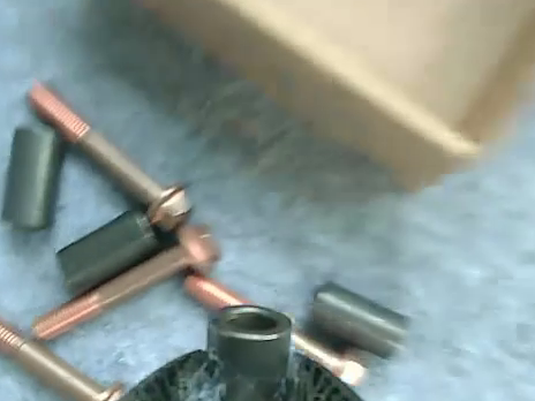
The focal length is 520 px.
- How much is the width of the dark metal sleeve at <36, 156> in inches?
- 0.7 in.
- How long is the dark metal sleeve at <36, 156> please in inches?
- 1.4 in.
